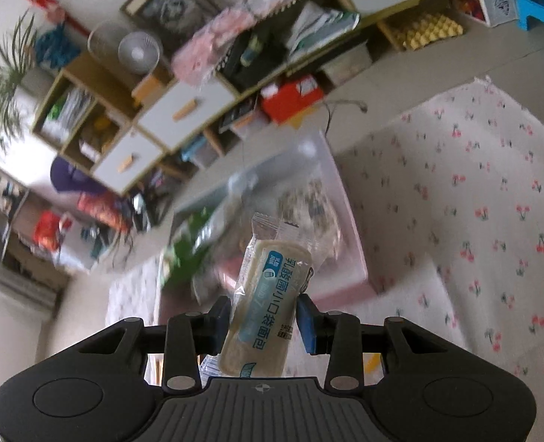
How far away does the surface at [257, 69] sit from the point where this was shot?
approx. 87.2 centimetres

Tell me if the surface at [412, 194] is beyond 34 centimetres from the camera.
no

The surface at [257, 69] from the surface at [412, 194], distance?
approx. 81.8 centimetres

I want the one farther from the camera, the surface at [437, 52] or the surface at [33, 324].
the surface at [33, 324]

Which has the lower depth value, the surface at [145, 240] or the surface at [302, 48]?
the surface at [302, 48]

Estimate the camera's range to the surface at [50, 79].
approx. 83.5 centimetres

